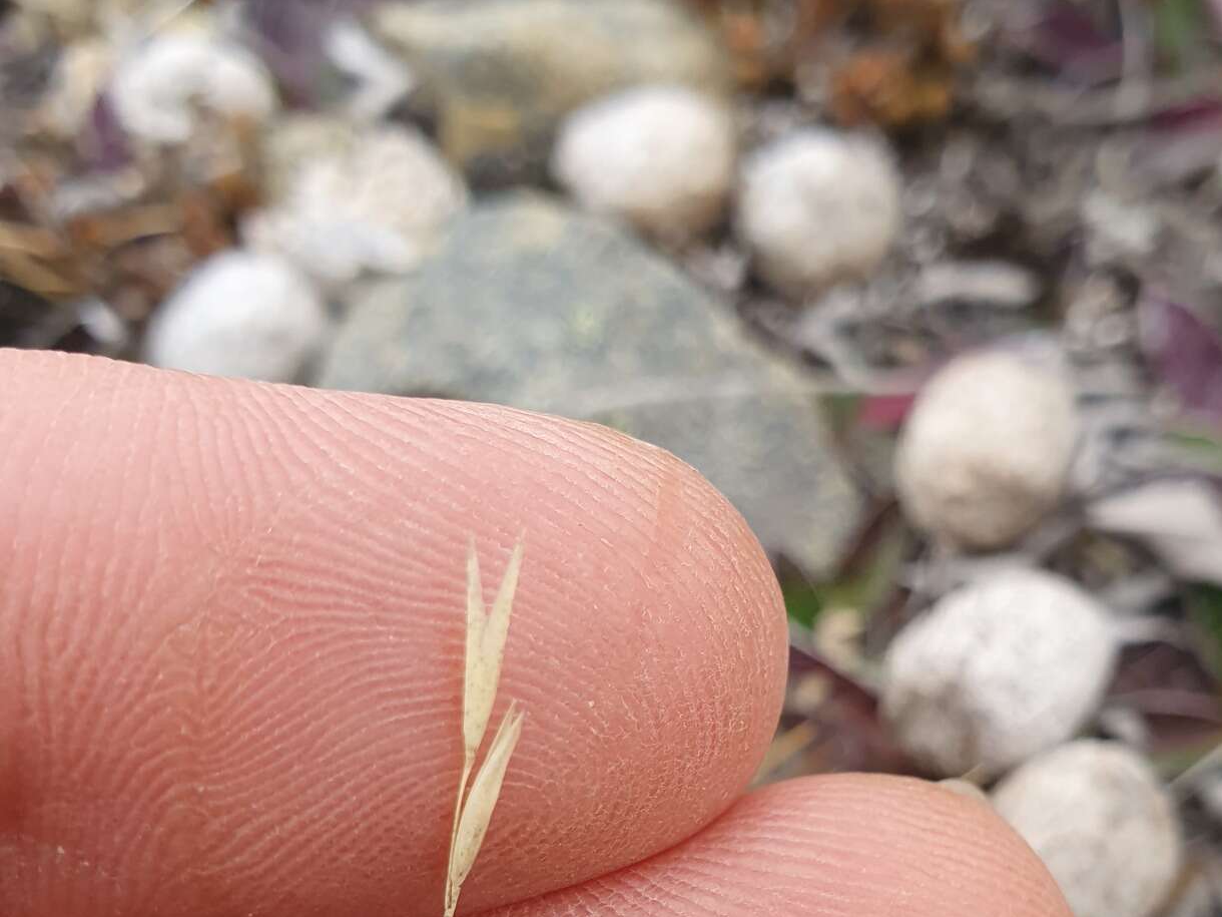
What is the longest measurement of the flat gray stone @ (604, 361)? Measure in mm. Just the number.
Answer: 27
